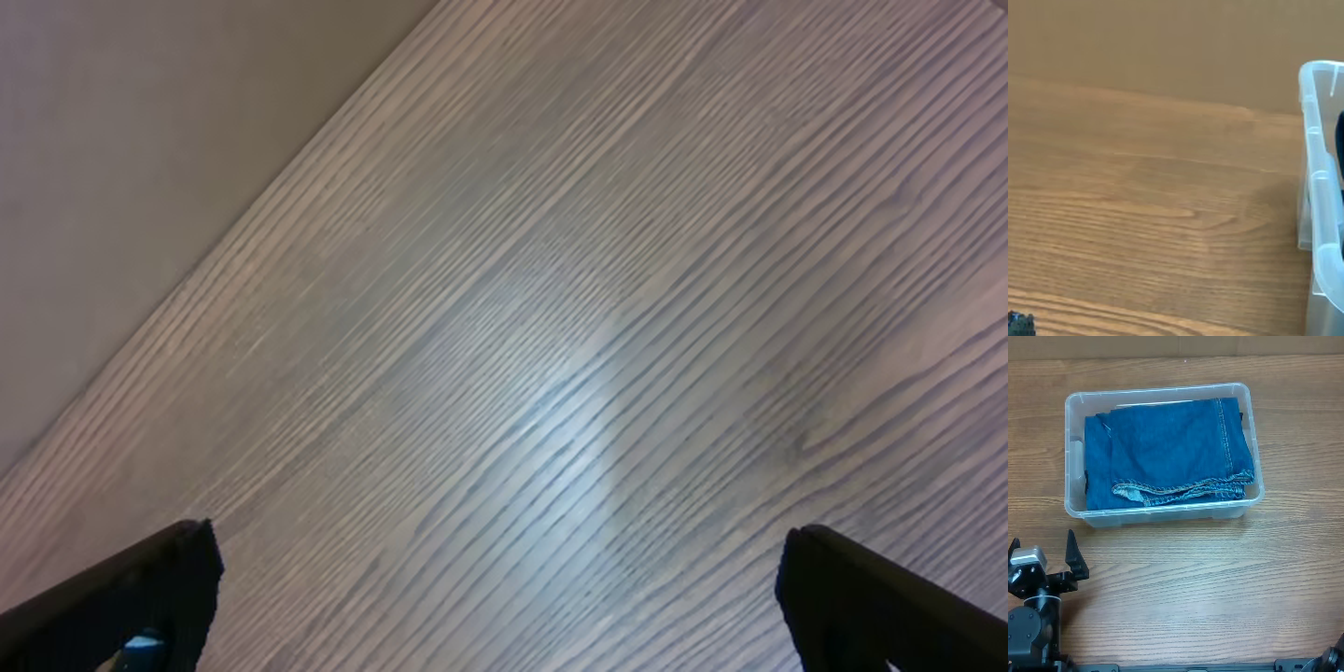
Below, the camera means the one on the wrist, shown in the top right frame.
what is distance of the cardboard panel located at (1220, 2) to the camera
Approximately 0.571 m
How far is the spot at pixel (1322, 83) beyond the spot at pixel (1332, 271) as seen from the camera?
Approximately 0.206 m
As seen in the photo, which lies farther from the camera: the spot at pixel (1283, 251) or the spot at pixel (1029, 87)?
The spot at pixel (1029, 87)
